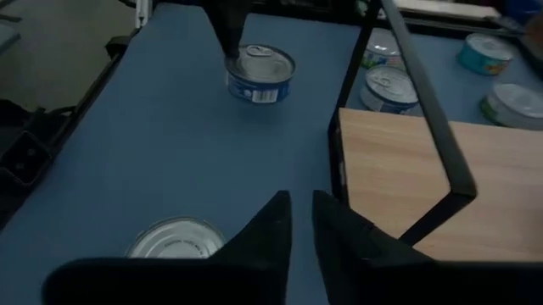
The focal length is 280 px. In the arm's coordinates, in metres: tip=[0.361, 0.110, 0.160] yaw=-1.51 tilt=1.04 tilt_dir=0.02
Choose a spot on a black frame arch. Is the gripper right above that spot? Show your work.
Black frame arch: at (424, 111)
Spot straight below the gripper: (273, 296)
Error right in the picture ≈ 0.063 m
Error up in the picture ≈ 0.047 m
Picture right, in the arm's axes = (cos(yaw), sin(yaw)) = (cos(-1.51), sin(-1.51)) = (0.061, -0.998)
Picture up, in the arm's axes = (-sin(yaw), cos(yaw)) = (0.998, 0.061)
Move = error right × picture right + error up × picture up = 0.063 × (0.061, -0.998) + 0.047 × (0.998, 0.061) = (0.051, -0.060) m
New position = tip + move = (0.361, 0.110) + (0.051, -0.060) = (0.412, 0.050) m
Distance to move = √(0.051² + (-0.060)²) = 0.079 m
Lined up (within 0.02 m)? 0.079 ≥ 0.02, so no
